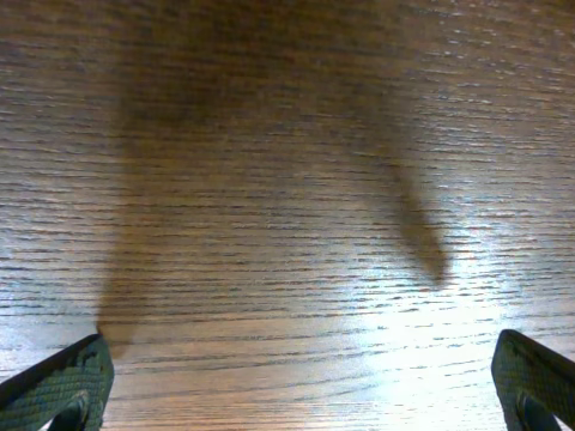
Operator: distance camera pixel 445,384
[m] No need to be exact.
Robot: 0.12
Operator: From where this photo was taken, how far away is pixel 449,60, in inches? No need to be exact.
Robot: 3
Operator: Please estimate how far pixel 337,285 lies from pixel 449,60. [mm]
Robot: 57
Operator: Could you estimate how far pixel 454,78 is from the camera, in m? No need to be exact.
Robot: 0.08
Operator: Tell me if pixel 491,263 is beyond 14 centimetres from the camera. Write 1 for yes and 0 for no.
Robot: 0
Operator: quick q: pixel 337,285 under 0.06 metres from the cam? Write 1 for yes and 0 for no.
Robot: 0
